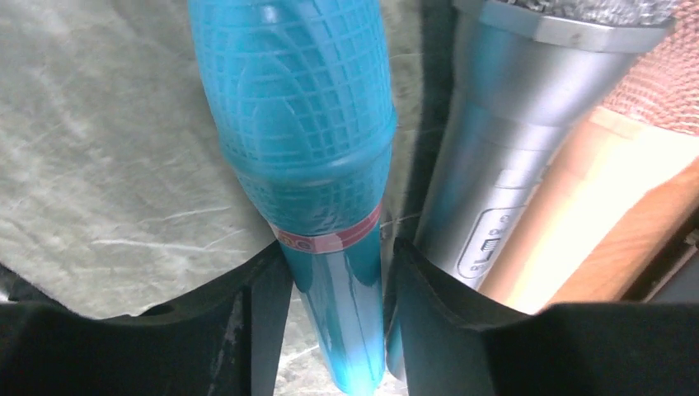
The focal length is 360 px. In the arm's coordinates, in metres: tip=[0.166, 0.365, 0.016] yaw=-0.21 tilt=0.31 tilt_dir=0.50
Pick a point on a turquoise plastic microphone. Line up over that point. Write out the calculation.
Turquoise plastic microphone: pixel (292, 57)
Going straight down, the gripper lands at: (342, 241)
Gap right in the image ~ -0.013 m
Gap up in the image ~ 0.086 m
Image right, in the arm's axes = (cos(yaw), sin(yaw)) = (cos(-0.21), sin(-0.21)) = (0.978, -0.208)
Image up, in the arm's axes = (-sin(yaw), cos(yaw)) = (0.208, 0.978)
Move = gap right * image right + gap up * image up = -0.013 * (0.978, -0.208) + 0.086 * (0.208, 0.978) = (0.005, 0.087) m
Target = tip + move = (0.166, 0.365) + (0.005, 0.087) = (0.171, 0.452) m
Distance to move = sqrt(0.005**2 + 0.087**2) = 0.087 m
Lined up before moving (within 0.02 m)? 0.087 >= 0.02, so no
